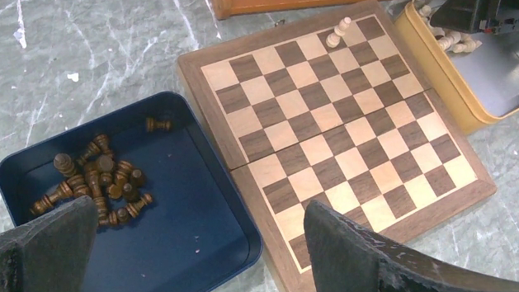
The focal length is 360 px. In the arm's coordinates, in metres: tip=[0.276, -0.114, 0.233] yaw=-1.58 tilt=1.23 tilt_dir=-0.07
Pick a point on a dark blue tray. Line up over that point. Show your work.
Dark blue tray: at (167, 257)
Where the gripper would land: (171, 253)
Offset right in the picture ≈ -0.004 m
Offset up in the picture ≈ -0.005 m
Picture right, in the arm's axes = (cos(yaw), sin(yaw)) = (cos(-1.58), sin(-1.58)) = (-0.009, -1.000)
Picture up, in the arm's axes = (-sin(yaw), cos(yaw)) = (1.000, -0.009)
Move = offset right * picture right + offset up * picture up = -0.004 * (-0.009, -1.000) + (-0.005) * (1.000, -0.009) = (-0.005, 0.004) m
Target = tip + move = (0.276, -0.114) + (-0.005, 0.004) = (0.271, -0.110) m
Length of the move = sqrt((-0.005)^2 + 0.004^2) = 0.006 m
Lined up already (within 0.02 m)? 0.006 < 0.02, so yes
